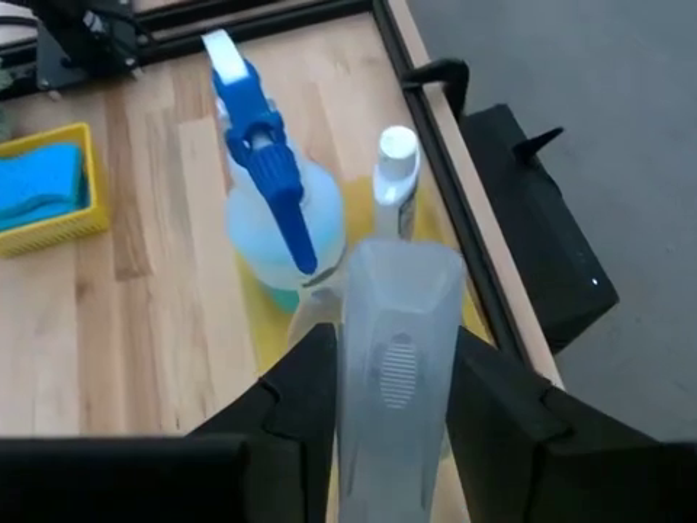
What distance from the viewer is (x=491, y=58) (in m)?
1.582

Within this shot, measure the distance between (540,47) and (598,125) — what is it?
1.142ft

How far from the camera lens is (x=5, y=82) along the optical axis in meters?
0.515

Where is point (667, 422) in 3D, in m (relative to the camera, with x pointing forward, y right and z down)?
(1.151, 0.780, 0.393)

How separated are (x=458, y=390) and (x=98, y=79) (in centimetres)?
64.2

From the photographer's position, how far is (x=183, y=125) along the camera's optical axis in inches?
22.28

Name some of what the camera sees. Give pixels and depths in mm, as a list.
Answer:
- small white bottle [395, 173]: 334 mm
- yellow basket [23, 189]: 480 mm

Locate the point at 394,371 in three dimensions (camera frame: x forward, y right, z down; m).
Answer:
(0.086, 0.008, 0.020)

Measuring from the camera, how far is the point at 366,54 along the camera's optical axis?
0.591m

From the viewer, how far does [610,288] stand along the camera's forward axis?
798mm

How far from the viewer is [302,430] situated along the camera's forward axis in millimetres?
61

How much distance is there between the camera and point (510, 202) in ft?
2.841

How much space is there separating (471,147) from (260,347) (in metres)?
0.641

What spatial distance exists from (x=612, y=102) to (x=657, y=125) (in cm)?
15.0

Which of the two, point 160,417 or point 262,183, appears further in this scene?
point 160,417

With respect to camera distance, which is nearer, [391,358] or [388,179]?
[391,358]

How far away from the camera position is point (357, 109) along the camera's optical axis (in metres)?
0.560

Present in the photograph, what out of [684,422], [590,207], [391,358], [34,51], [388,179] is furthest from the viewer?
[590,207]
